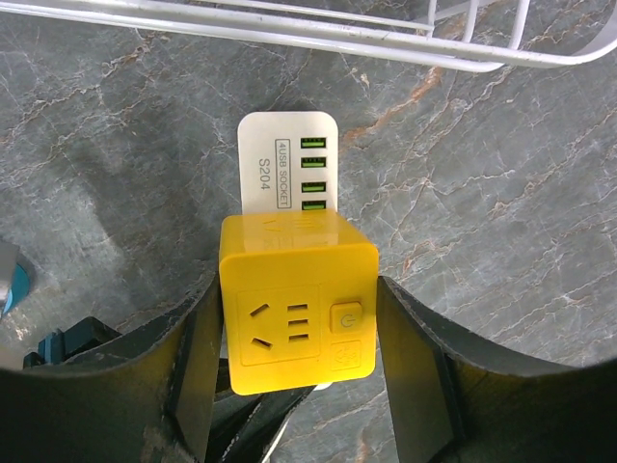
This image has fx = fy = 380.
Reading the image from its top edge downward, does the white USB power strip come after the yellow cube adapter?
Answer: No.
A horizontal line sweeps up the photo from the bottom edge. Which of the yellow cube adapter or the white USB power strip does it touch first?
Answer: The yellow cube adapter.
